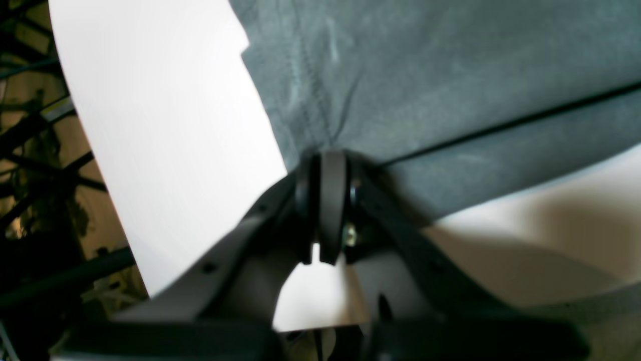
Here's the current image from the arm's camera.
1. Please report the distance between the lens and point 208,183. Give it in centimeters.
About 17.2 centimeters
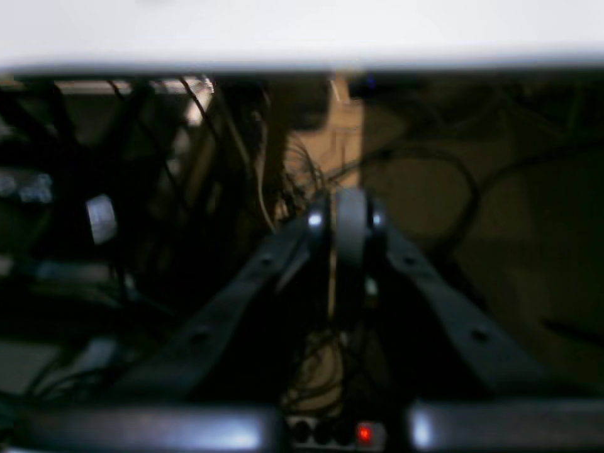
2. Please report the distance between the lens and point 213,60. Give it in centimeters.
About 17.6 centimeters
